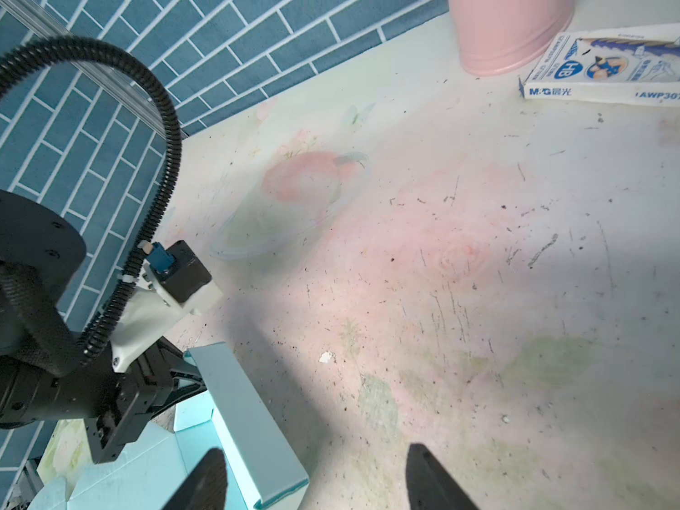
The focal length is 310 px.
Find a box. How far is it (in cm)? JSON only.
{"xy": [657, 65], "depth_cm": 20.7}
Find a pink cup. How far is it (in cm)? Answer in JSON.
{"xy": [505, 31], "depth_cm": 26.2}
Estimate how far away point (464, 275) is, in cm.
24.5
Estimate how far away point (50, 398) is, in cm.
19.1
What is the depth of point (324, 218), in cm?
36.1
